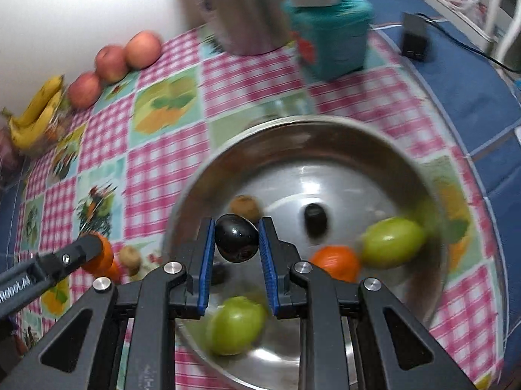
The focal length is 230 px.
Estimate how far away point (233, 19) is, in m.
0.255
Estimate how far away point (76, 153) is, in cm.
35.3
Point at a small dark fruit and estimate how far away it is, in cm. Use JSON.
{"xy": [315, 218], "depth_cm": 16.4}
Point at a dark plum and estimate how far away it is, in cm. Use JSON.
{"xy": [236, 238], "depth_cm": 11.6}
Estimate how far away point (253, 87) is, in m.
0.271
